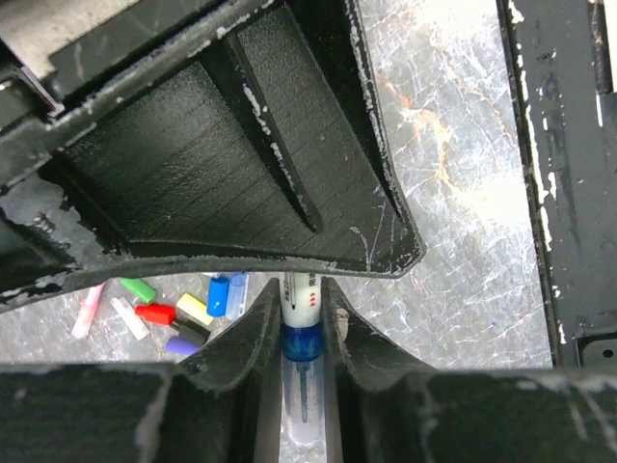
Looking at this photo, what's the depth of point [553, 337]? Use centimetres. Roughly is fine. 29 centimetres or so.
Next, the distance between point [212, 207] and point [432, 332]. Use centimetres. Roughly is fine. Around 26 centimetres.
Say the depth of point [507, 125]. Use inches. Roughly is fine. Roughly 10 inches from the viewpoint.
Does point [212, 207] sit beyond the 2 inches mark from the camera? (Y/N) Y.
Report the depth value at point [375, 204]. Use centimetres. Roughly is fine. Approximately 10 centimetres.
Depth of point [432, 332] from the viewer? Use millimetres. It's 309 millimetres away.
